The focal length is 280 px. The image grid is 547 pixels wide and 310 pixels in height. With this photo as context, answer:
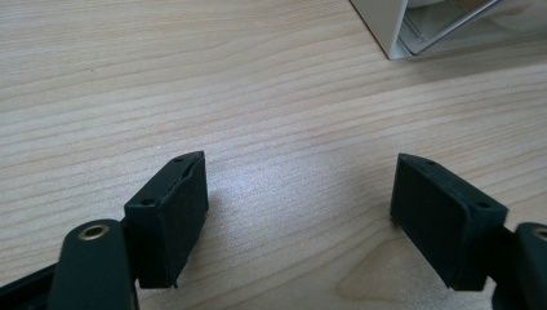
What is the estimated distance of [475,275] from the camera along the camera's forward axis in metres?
0.063

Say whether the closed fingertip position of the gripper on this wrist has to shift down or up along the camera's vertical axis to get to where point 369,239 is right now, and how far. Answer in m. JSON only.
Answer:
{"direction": "down", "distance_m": 0.024}

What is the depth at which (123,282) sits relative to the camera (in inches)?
1.97

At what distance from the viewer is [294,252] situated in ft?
0.334

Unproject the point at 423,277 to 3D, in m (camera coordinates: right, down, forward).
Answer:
(0.053, 0.043, 0.098)

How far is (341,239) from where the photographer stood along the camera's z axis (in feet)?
0.342

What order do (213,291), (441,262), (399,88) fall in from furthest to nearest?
(399,88) > (213,291) > (441,262)

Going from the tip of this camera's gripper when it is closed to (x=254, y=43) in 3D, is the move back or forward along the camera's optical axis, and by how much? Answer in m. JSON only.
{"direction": "forward", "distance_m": 0.040}

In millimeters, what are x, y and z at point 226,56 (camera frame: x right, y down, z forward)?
(-25, -52, 148)

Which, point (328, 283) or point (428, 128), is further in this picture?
point (428, 128)

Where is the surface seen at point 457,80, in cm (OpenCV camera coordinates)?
(9.5, -3.9, 14.4)

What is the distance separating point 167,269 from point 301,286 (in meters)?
0.049

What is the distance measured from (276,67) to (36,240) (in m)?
0.125

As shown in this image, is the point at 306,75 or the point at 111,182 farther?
the point at 306,75

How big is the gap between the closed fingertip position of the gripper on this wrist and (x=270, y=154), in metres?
0.015

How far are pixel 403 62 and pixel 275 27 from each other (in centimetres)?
7.3

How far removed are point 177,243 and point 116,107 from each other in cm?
8.7

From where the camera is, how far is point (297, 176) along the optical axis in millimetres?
116

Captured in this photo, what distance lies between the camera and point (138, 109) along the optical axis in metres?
0.130

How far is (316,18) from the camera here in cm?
16.5

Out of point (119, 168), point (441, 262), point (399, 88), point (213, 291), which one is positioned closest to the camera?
point (441, 262)

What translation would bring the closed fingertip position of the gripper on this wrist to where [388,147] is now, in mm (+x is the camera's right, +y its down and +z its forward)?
(42, -11, 10)

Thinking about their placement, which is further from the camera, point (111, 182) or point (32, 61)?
point (32, 61)

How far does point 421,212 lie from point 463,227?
0.015m

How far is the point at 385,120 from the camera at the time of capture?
131 millimetres

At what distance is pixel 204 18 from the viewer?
6.36 inches
